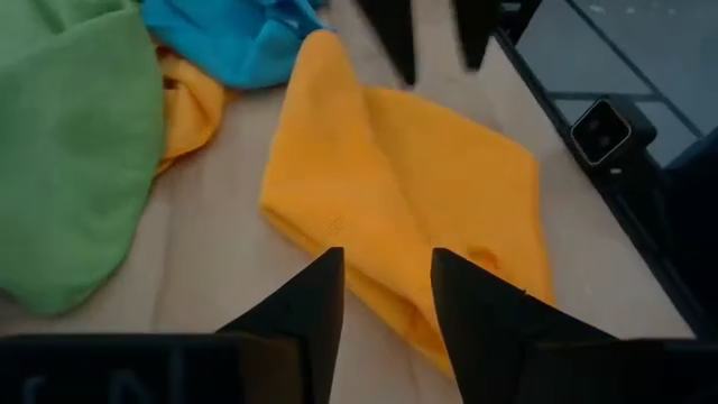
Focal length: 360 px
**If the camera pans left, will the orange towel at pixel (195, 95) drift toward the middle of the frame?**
yes

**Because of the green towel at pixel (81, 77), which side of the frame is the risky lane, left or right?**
left

